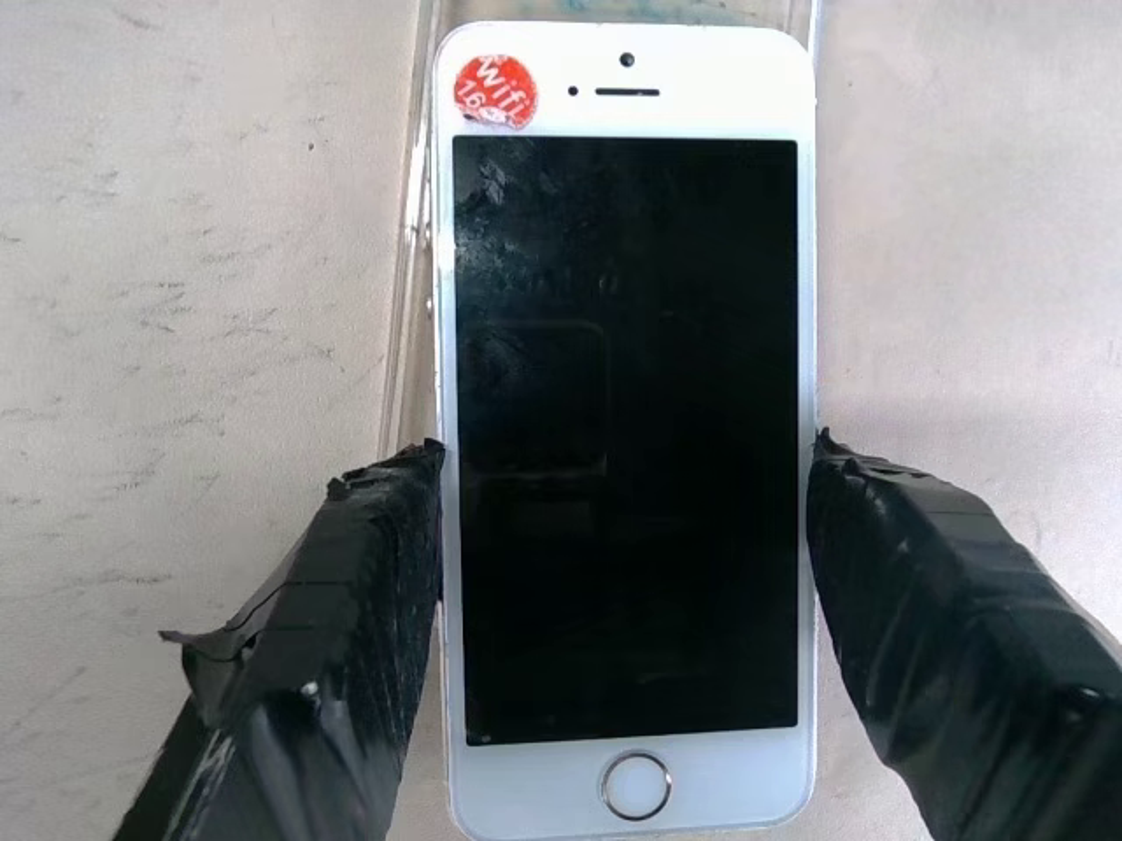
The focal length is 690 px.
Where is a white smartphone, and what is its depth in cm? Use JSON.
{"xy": [626, 430], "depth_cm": 9.6}
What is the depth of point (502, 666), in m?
0.095
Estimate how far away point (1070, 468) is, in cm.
12.0
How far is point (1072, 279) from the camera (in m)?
0.118
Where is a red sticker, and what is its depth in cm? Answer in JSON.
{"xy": [493, 90], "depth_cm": 9.4}
